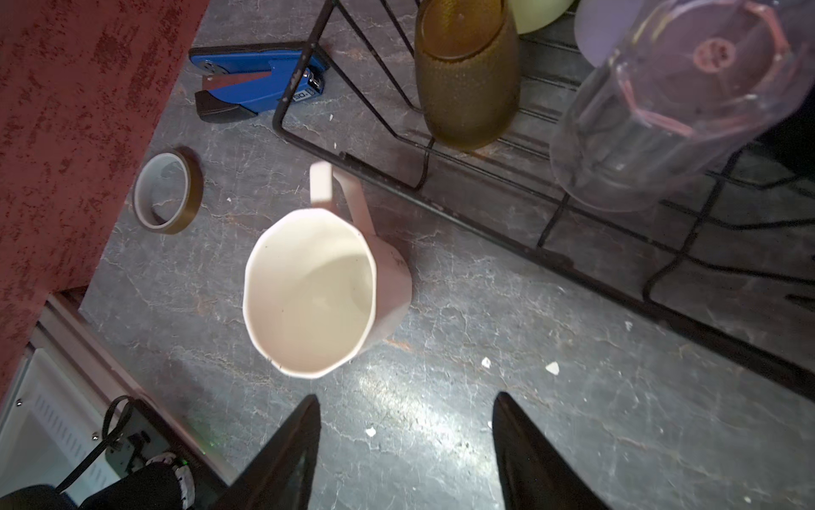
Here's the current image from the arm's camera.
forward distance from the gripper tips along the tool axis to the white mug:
0.099 m
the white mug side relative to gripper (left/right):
Left
